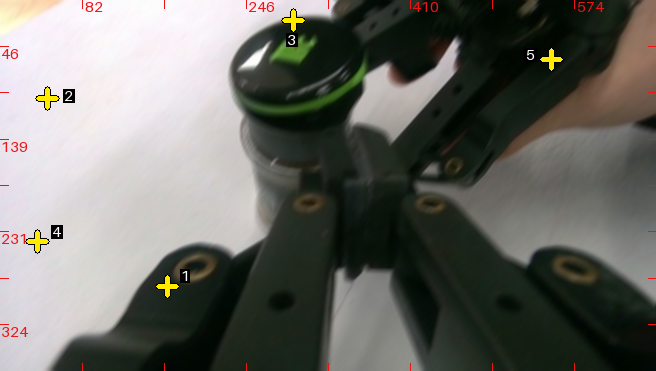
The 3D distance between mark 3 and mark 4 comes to 175mm.
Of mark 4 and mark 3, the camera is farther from mark 4.
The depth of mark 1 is 59mm.
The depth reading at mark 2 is 213mm.
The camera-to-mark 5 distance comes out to 98mm.
